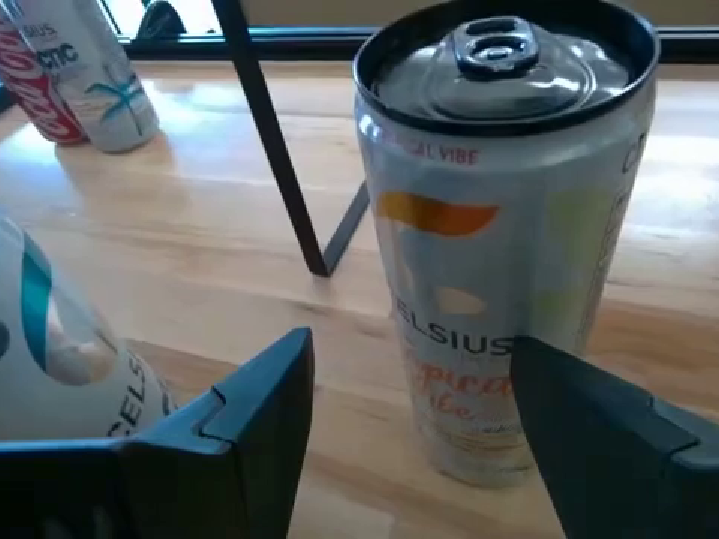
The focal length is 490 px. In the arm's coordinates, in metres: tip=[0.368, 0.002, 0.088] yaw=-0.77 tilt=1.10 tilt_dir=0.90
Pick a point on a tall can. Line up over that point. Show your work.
Tall can: pixel (504, 241)
Going straight down, the gripper lands at: (458, 494)
Error right in the picture ≈ 0.018 m
Error up in the picture ≈ 0.005 m
Picture right, in the arm's axes = (cos(yaw), sin(yaw)) = (cos(-0.77), sin(-0.77)) = (0.718, -0.696)
Picture up, in the arm's axes = (-sin(yaw), cos(yaw)) = (0.696, 0.718)
Move = error right × picture right + error up × picture up = 0.018 × (0.718, -0.696) + 0.005 × (0.696, 0.718) = (0.016, -0.009) m
Target = tip + move = (0.368, 0.002) + (0.016, -0.009) = (0.384, -0.007) m
Distance to move = √(0.016² + (-0.009)²) = 0.018 m
Lined up to begin with (within 0.02 m)? 0.018 < 0.02, so yes
